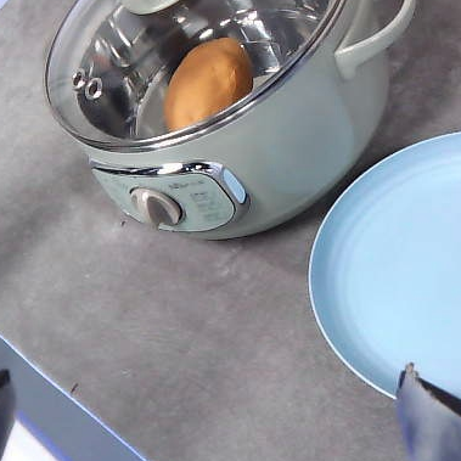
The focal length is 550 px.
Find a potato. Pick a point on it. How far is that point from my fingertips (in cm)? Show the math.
Where the fingertips would meet: at (207, 385), depth ≈ 13.4 cm
Potato: at (213, 77), depth ≈ 39.6 cm
Ahead = object depth − fingertip depth = 39.6 − 13.4 = 26.2 cm
Right of the fingertips ≈ 0.4 cm
Down from the fingertips ≈ -17.2 cm
Distance = √(ahead² + right² + down²) = √(26.2² + 0.4² + (-17.2)²) = 31.3 cm
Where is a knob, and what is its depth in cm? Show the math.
Location: (156, 208)
Opposite edges: (130, 195), (179, 220)
Size in the image = √((179 − 130)² + (220 − 195)²) = 55 px
Actual size ≈ 3.8 cm
Distance = focal length × actual size ÷ size in the image = 550 × 3.8 ÷ 55 = 38.0 cm
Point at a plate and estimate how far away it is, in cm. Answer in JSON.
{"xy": [448, 263], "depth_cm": 36.9}
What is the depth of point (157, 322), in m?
0.454
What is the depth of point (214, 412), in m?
0.398
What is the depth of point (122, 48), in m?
0.469
